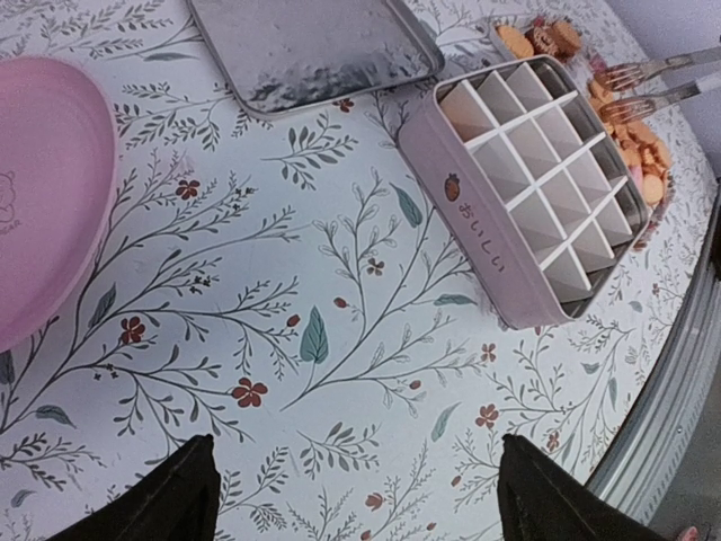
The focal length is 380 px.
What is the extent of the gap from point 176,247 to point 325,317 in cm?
9.8

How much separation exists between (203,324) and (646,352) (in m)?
0.420

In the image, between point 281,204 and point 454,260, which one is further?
point 454,260

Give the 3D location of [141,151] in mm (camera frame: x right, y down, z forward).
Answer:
(-137, -72, 211)

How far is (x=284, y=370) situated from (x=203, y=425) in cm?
5.7

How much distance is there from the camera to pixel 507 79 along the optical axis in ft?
0.957

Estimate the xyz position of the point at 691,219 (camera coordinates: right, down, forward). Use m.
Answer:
(0.515, -0.071, 0.434)

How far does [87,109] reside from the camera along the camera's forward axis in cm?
18.9

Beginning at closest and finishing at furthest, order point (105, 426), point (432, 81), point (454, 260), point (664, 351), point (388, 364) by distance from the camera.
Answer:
point (105, 426)
point (388, 364)
point (454, 260)
point (432, 81)
point (664, 351)

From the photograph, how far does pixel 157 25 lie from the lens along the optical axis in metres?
0.230

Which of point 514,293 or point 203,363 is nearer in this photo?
point 203,363

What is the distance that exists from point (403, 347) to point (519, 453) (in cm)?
16.0

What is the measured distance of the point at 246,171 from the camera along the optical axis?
0.230 m

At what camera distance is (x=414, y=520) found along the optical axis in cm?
21.5

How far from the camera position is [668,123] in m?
0.485

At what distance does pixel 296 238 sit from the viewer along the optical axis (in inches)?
9.14

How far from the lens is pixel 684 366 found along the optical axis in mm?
354

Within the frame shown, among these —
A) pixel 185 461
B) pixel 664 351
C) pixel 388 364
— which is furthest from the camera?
pixel 664 351

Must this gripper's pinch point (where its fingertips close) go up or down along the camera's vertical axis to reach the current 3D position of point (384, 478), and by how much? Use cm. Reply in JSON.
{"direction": "down", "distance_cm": 8.2}

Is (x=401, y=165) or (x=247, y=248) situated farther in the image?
(x=401, y=165)

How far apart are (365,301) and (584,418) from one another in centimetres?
22.7

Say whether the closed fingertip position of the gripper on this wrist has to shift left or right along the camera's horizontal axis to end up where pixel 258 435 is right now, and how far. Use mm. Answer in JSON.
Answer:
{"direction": "left", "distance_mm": 56}

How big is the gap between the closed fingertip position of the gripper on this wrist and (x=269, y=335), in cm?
13.2

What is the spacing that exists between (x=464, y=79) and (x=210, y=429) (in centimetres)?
27.7

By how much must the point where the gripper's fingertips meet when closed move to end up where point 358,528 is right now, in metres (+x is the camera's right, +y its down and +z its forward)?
(0.001, 0.113, 0.110)

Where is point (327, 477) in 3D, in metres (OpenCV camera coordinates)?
(-0.018, 0.127, 0.206)

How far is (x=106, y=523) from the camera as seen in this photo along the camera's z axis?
49 millimetres
